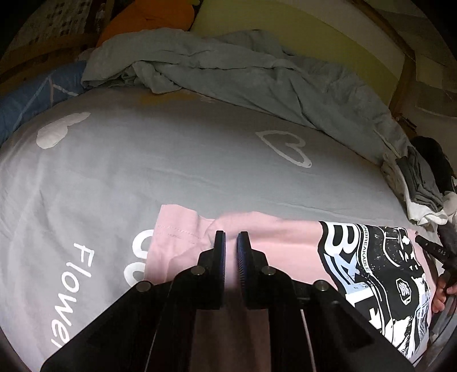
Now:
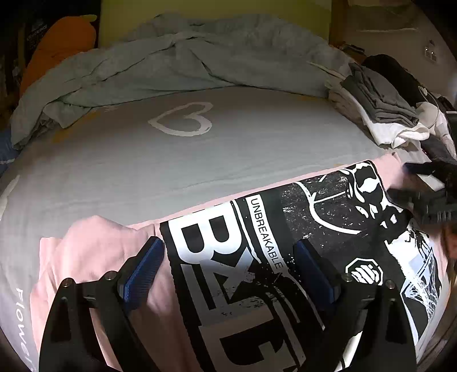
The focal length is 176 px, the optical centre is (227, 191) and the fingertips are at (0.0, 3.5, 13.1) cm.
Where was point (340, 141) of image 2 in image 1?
[387, 208]
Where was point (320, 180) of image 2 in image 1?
[384, 228]
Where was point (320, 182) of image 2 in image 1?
[385, 229]
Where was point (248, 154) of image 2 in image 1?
[343, 198]
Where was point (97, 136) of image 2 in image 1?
[207, 121]
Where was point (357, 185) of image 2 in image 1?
[401, 237]
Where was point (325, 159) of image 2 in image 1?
[379, 218]
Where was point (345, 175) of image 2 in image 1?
[395, 229]
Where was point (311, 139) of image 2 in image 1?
[374, 200]
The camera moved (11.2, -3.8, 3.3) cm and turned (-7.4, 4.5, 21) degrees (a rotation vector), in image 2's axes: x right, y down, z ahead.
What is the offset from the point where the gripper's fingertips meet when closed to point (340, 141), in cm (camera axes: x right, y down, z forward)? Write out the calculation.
Same point in image 1: (387, 208)
Lens distortion: too large to triangulate
Estimated depth: about 22.1 cm
Right of the camera: about 17.4 cm
Down from the camera: about -7.6 cm
From the fingertips = (right, down, depth) - fingertips = (17.4, -7.6, 22.1) - (0.0, 3.5, 13.1) = (17.4, -11.1, 9.0) cm
Is that point where the fingertips would close? no
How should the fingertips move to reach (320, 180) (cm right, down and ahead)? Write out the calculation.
Same point in image 1: (384, 228)
Lens distortion: too large to triangulate
Estimated depth: about 14.0 cm
Right of the camera: about 8.3 cm
Down from the camera: about -0.9 cm
From the fingertips = (right, down, depth) - fingertips = (8.3, -0.9, 14.0) - (0.0, 3.5, 13.1) = (8.3, -4.4, 0.9) cm
Is that point where the fingertips would close? no
